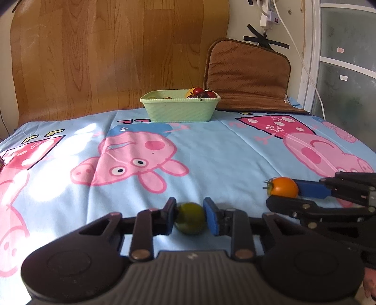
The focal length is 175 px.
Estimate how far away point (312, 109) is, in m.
0.630
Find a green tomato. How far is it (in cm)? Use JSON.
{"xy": [189, 220], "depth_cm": 13.5}
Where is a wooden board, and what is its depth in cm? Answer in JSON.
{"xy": [106, 53], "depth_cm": 40.1}
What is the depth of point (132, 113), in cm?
42.6
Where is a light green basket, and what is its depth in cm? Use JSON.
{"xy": [164, 110], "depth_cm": 34.4}
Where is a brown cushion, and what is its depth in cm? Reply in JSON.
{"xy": [249, 77], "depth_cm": 55.5}
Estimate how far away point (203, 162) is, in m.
0.232
